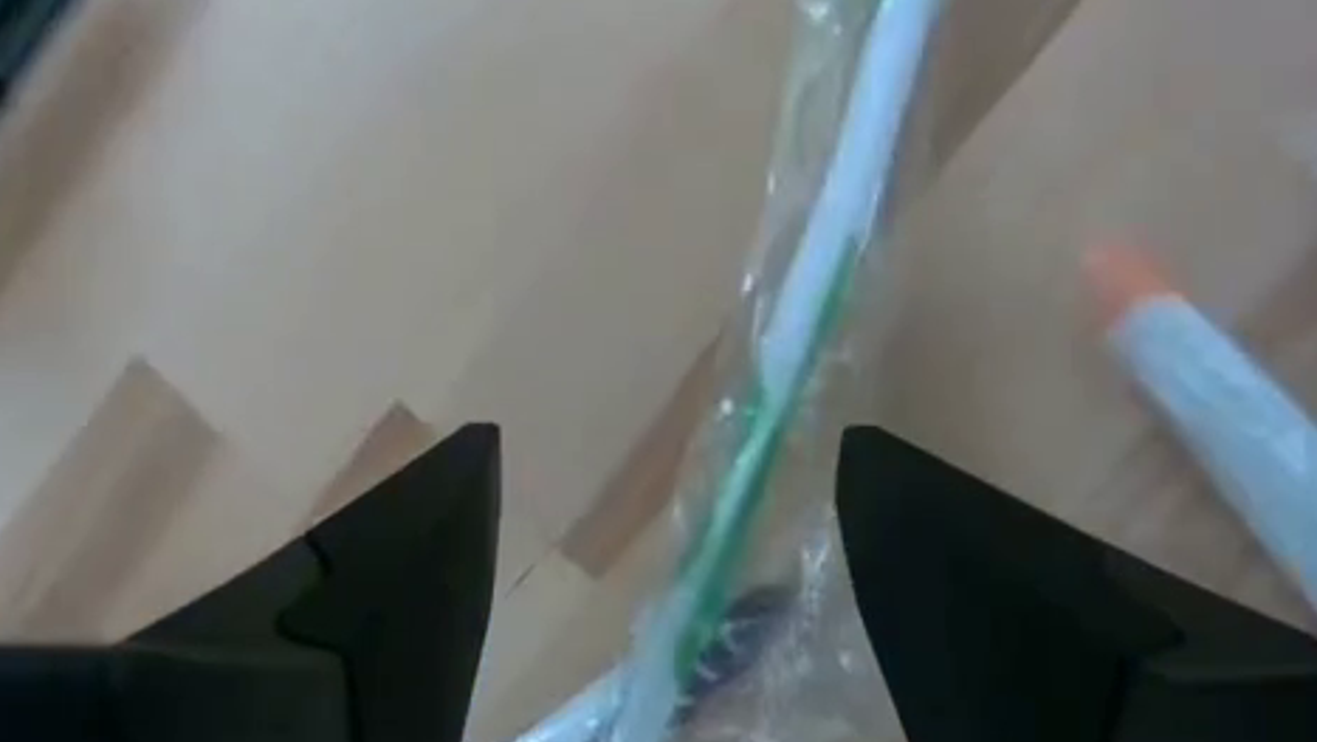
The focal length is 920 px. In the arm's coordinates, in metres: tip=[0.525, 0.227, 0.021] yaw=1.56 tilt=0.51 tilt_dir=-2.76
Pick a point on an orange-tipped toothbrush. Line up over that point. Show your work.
Orange-tipped toothbrush: at (1262, 458)
Spot straight below the gripper: (696, 450)
Gap right in the picture ≈ 0.074 m
Gap up in the picture ≈ 0.000 m
Picture right, in the arm's axes = (cos(yaw), sin(yaw)) = (cos(1.56), sin(1.56)) = (0.011, 1.000)
Picture up, in the arm's axes = (-sin(yaw), cos(yaw)) = (-1.000, 0.011)
Move = gap right · picture right + gap up · picture up = 0.074 · (0.011, 1.000) + 0.000 · (-1.000, 0.011) = (0.001, 0.074) m
New position = tip + move = (0.525, 0.227) + (0.001, 0.074) = (0.526, 0.301) m
Length of the move = √(0.001² + 0.074²) = 0.074 m
Lined up before moving (within 0.02 m)? 0.074 ≥ 0.02, so no
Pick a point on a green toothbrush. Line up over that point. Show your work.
Green toothbrush: at (793, 331)
Spot straight below the gripper: (696, 450)
Gap right in the picture ≈ 0.015 m
Gap up in the picture ≈ 0.017 m
Picture right, in the arm's axes = (cos(yaw), sin(yaw)) = (cos(1.56), sin(1.56)) = (0.011, 1.000)
Picture up, in the arm's axes = (-sin(yaw), cos(yaw)) = (-1.000, 0.011)
Move = gap right · picture right + gap up · picture up = 0.015 · (0.011, 1.000) + 0.017 · (-1.000, 0.011) = (-0.017, 0.015) m
New position = tip + move = (0.525, 0.227) + (-0.017, 0.015) = (0.508, 0.242) m
Length of the move = √((-0.017)² + 0.015²) = 0.023 m
Lined up before moving (within 0.02 m)? 0.023 ≥ 0.02, so no
